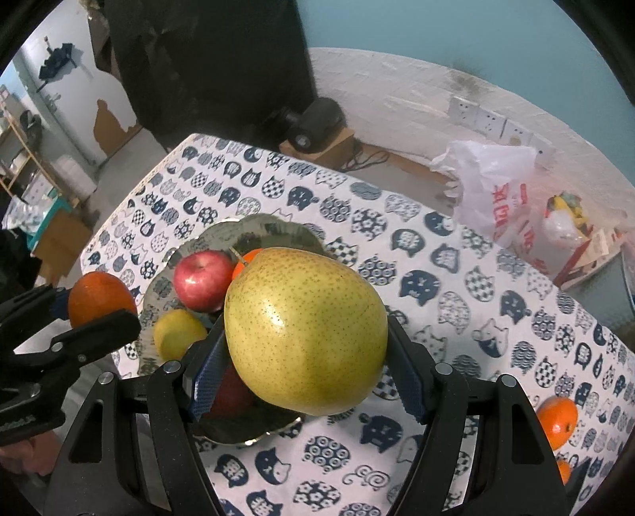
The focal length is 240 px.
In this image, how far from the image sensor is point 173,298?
11.84 inches

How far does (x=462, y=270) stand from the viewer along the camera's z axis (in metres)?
0.22

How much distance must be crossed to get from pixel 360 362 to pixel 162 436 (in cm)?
6.8

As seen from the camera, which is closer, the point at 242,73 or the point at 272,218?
the point at 272,218

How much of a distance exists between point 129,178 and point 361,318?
1.88 meters

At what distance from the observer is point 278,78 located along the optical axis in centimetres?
63.6

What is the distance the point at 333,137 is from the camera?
0.80 meters

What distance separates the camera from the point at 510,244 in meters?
0.56

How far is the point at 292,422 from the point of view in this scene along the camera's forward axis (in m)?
0.15

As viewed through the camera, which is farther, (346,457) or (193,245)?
(193,245)

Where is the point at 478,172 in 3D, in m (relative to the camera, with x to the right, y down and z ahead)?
(0.424, -0.210, 0.469)

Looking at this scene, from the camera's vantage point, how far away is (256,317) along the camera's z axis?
8.0cm

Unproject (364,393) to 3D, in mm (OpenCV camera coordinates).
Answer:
(23, 54, 85)

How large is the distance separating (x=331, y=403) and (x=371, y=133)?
0.92m

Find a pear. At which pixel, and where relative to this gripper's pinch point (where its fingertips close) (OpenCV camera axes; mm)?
(306, 330), offset (-1, -13, -54)

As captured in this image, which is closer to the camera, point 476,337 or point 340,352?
point 340,352

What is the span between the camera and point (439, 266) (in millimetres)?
222

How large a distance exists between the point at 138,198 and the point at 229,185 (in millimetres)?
228
